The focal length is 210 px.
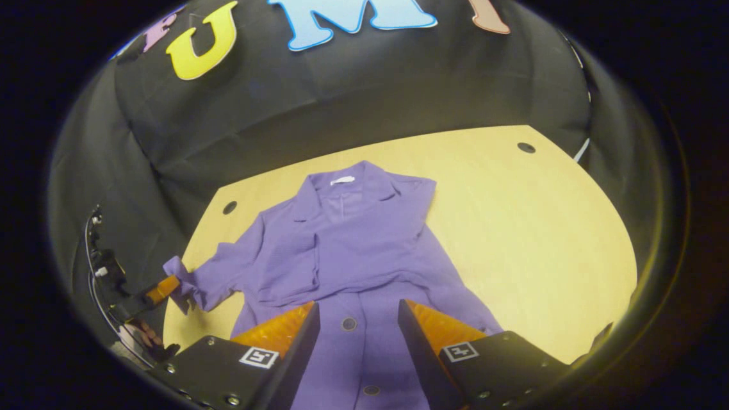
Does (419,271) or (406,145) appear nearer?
(419,271)

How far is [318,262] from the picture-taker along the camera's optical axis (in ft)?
1.02

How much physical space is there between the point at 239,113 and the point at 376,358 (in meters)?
0.68

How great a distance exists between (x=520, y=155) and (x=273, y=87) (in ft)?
2.19

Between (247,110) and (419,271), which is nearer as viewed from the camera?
(419,271)

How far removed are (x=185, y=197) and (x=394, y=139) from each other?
0.86m

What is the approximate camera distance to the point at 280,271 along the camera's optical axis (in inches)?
11.94

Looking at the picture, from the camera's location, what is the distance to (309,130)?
523 millimetres

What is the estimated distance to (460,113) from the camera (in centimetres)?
50.0

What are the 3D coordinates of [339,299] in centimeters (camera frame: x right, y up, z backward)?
(-3.2, -14.7, -25.3)

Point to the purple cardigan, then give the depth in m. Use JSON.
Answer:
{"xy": [353, 257], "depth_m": 0.300}

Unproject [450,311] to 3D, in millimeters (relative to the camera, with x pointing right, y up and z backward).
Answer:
(110, -149, -210)

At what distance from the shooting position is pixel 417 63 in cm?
38.2

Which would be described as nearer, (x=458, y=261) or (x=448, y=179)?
(x=458, y=261)

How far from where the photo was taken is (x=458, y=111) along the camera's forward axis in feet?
1.62

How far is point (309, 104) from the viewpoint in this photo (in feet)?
1.51

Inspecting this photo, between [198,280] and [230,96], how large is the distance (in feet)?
1.79

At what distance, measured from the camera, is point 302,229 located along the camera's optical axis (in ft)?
1.26
